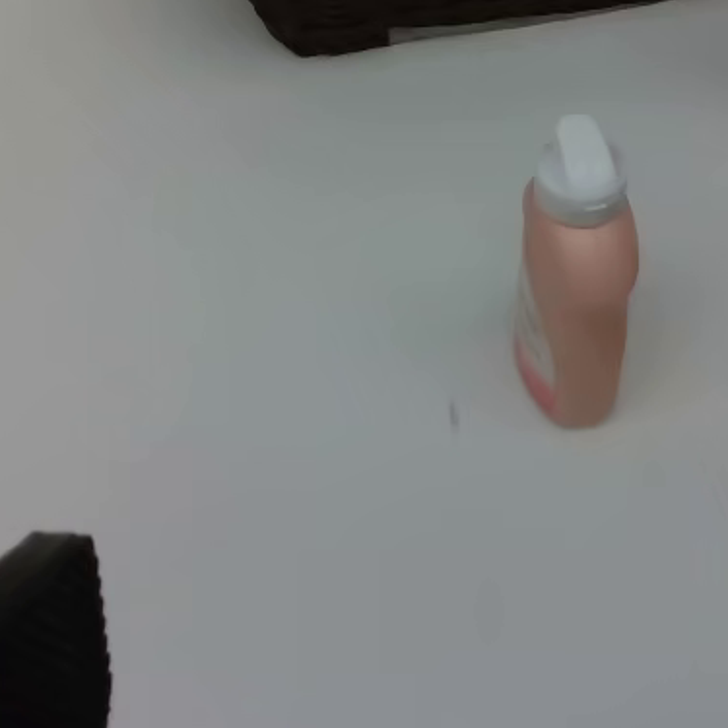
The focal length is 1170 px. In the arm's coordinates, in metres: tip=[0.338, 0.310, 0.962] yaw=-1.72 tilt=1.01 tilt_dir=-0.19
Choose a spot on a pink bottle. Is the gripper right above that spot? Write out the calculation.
Pink bottle: at (577, 288)
Going straight down, the gripper lands: below the picture
Error right in the picture ≈ 0.047 m
Error up in the picture ≈ 0.154 m
Picture right, in the arm's axes = (cos(yaw), sin(yaw)) = (cos(-1.72), sin(-1.72)) = (-0.149, -0.989)
Picture up, in the arm's axes = (-sin(yaw), cos(yaw)) = (0.989, -0.149)
Move = error right · picture right + error up · picture up = 0.047 · (-0.149, -0.989) + 0.154 · (0.989, -0.149) = (0.145, -0.069) m
New position = tip + move = (0.338, 0.310) + (0.145, -0.069) = (0.483, 0.241) m
Distance to move = √(0.145² + (-0.069)²) = 0.161 m
Lined up (within 0.02 m)? 0.161 ≥ 0.02, so no
